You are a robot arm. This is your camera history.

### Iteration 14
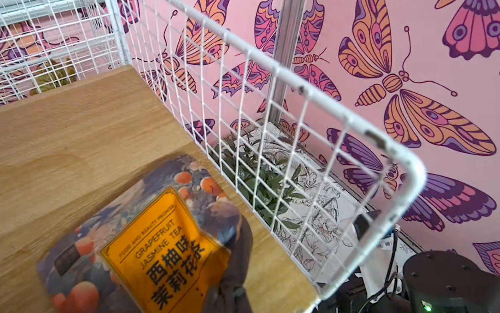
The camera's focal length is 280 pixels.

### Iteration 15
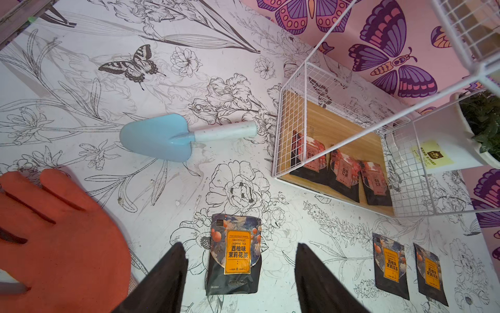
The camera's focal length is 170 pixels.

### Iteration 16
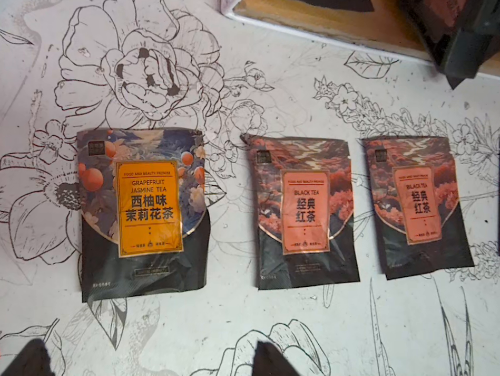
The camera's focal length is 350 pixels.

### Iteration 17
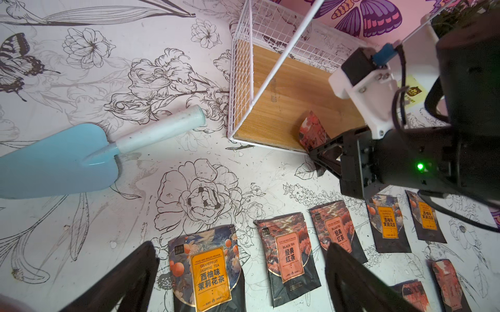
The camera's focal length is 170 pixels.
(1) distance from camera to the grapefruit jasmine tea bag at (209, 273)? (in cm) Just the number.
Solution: 18.7
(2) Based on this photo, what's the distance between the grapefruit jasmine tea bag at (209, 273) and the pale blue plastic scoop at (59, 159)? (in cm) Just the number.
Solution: 18.9
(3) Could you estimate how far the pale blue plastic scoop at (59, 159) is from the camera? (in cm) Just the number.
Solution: 17.6
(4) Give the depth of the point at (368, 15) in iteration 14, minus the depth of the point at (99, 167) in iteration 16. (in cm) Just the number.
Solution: 31.6
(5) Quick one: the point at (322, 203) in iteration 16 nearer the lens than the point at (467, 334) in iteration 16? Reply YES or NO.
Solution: YES
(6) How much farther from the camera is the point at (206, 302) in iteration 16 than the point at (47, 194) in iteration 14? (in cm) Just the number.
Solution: 8.9
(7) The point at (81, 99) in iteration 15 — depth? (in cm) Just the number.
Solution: 23.9
